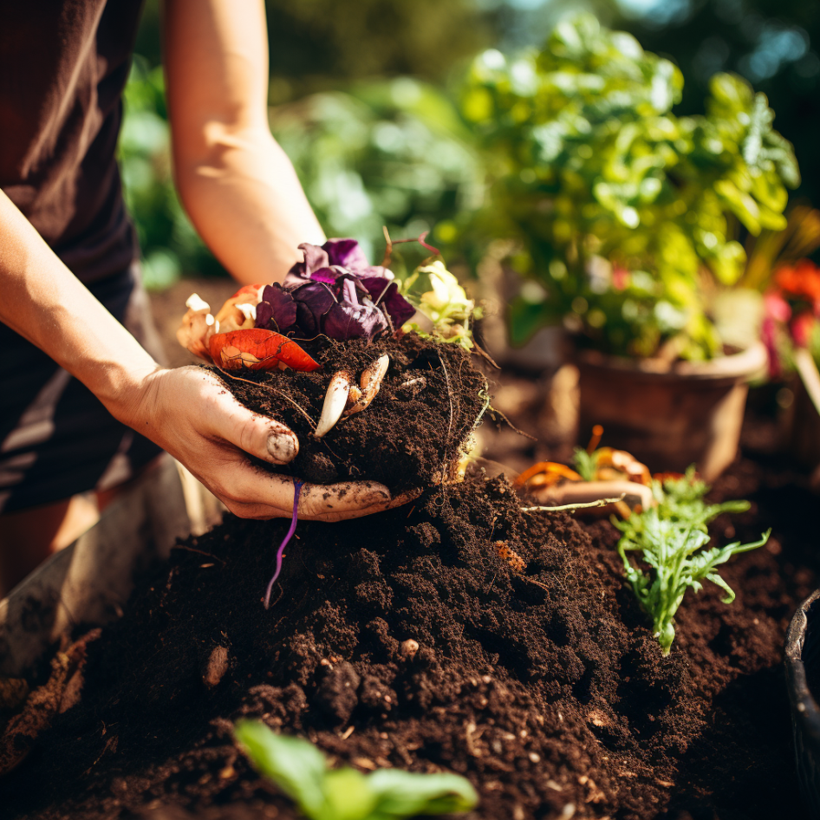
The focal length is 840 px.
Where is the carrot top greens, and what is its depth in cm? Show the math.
Pixel: (675, 550)
Edges: (663, 653), (693, 469)
Size in the image = sqrt((693 - 663)^2 + (653 - 469)^2) = 186 px
Real size ≈ 13.3 cm
Depth = focal length * real size / size in the image = 840 * 13.3 / 186 = 60.1 cm
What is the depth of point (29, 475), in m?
0.734
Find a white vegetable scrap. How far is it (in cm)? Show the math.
Pixel: (334, 402)
Edges: (320, 438), (346, 370)
Size in the image = sqrt((346 - 320)^2 + (438 - 370)^2) = 73 px
Real size ≈ 4.5 cm
Depth = focal length * real size / size in the image = 840 * 4.5 / 73 = 51.8 cm
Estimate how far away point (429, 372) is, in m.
0.568
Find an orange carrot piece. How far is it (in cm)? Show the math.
Pixel: (258, 351)
Edges: (210, 345), (318, 362)
Size in the image = sqrt((318 - 210)^2 + (362 - 345)^2) = 109 px
Real size ≈ 7.2 cm
Depth = focal length * real size / size in the image = 840 * 7.2 / 109 = 55.5 cm
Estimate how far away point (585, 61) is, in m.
0.920
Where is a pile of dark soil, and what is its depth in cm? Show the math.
Pixel: (393, 417)
Edges: (231, 391), (481, 412)
Size in the image = sqrt((481 - 231)^2 + (412 - 391)^2) = 251 px
Real size ≈ 16.2 cm
Depth = focal length * real size / size in the image = 840 * 16.2 / 251 = 54.2 cm
